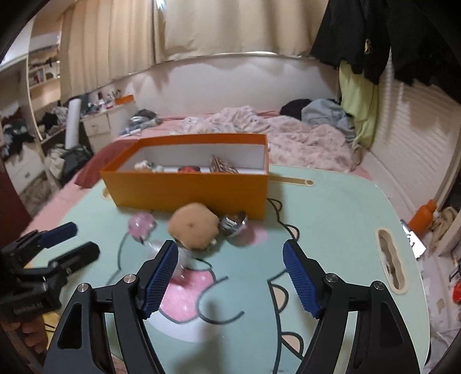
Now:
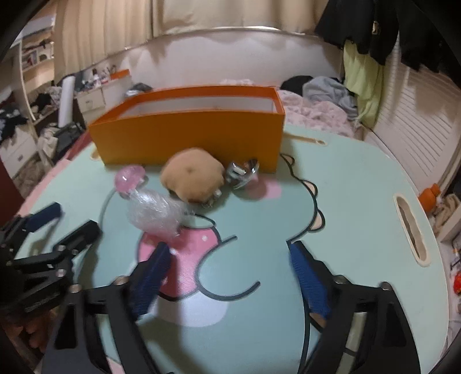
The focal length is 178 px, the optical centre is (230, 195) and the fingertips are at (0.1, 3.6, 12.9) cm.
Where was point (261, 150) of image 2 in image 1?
[250, 204]
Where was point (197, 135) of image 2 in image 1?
[196, 190]
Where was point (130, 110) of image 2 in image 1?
[136, 153]
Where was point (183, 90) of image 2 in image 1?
[183, 137]
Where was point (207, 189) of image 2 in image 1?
[205, 240]
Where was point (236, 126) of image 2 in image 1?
[227, 187]
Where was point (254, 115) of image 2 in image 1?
[243, 177]
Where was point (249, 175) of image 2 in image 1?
[240, 226]
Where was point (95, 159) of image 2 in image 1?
[107, 198]
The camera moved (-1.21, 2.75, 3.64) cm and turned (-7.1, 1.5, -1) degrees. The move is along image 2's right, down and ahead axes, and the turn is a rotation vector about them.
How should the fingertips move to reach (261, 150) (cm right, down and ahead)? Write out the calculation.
Match in image 1: (250, 204)
Lens distortion: small
Without the rotation = (250, 204) rotated by (7.1, -1.5, 1) degrees = (245, 182)
Parallax in y = 182 - 150 = 32 px
Pixels from centre = 182 - 195 = -13 px
Depth = (focal length * move down - pixels from centre * move ahead) / parallax = (178 * 2.75 - (-13) * 3.64) / 32 = (489.5 - (-47.32)) / 32 = 536.82 / 32 = 16.8 cm
Right of the camera ≈ 3.1 cm
Down from the camera ≈ -4.4 cm
Offset = (right, down, depth) - fingertips = (3.1, -4.4, 16.8) - (0.1, 3.6, 12.9) = (3.0, -8.0, 3.9) cm
Is that point where the fingertips would close? no
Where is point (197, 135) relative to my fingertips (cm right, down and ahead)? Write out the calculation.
Match in image 1: (196, 190)
Lens distortion: too large to triangulate
Estimated depth ≈ 15.9 cm
Right of the camera ≈ -3.1 cm
Down from the camera ≈ -5.7 cm
Offset = (right, down, depth) - fingertips = (-3.1, -5.7, 15.9) - (0.1, 3.6, 12.9) = (-3.2, -9.3, 3.0) cm
Is that point where the fingertips would close? no
